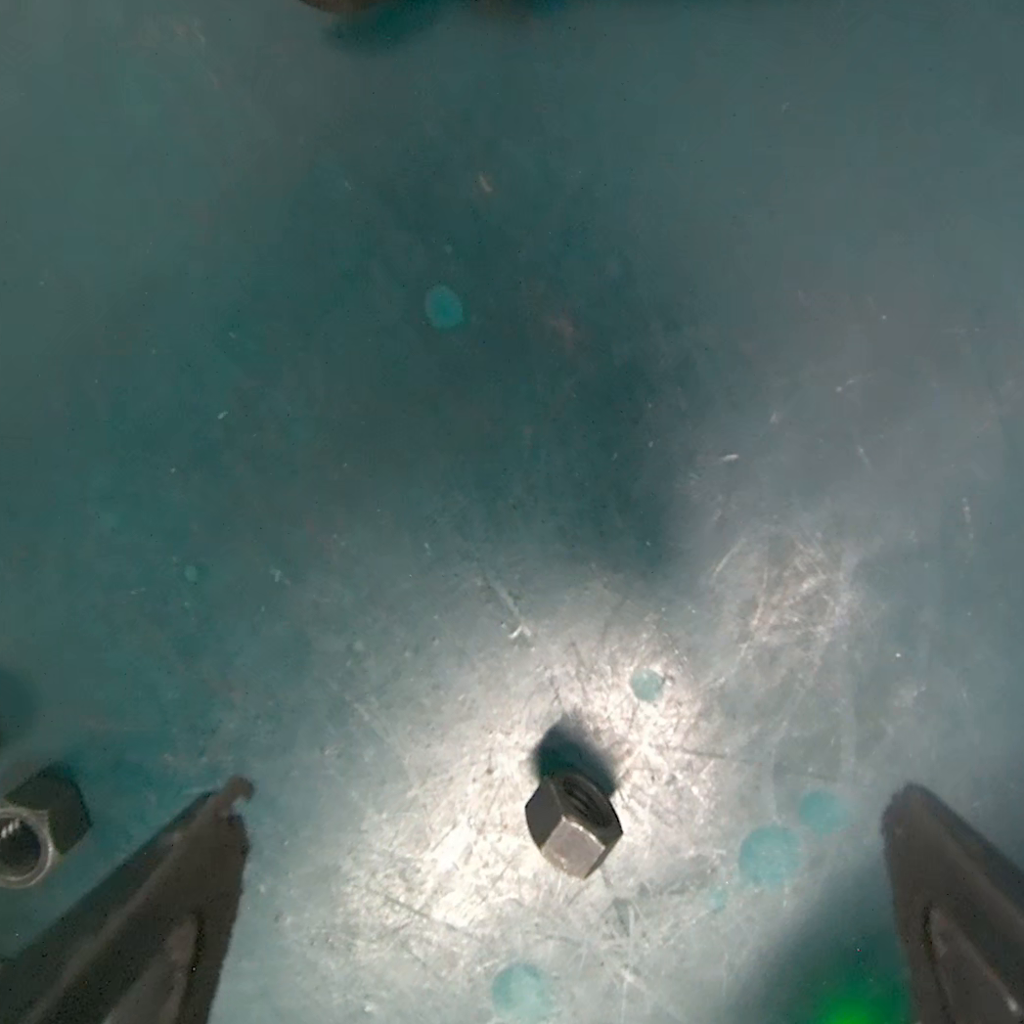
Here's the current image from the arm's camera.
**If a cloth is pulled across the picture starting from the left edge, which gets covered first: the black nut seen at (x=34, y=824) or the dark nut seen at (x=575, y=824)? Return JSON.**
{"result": "the black nut"}

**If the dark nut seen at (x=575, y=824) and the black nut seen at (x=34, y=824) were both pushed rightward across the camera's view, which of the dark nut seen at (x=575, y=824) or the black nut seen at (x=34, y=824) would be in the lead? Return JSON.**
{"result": "the dark nut"}

